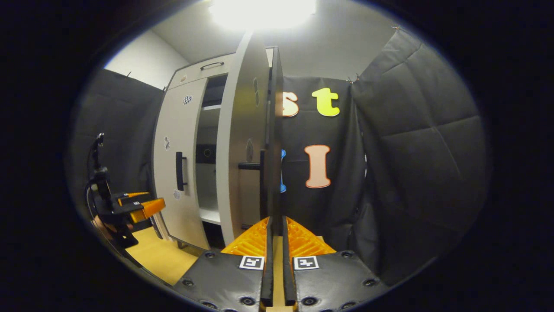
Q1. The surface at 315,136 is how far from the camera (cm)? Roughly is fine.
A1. 70

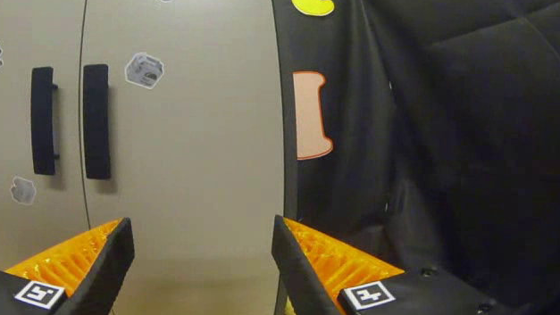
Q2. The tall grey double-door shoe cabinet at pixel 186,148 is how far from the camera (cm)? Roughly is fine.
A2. 32

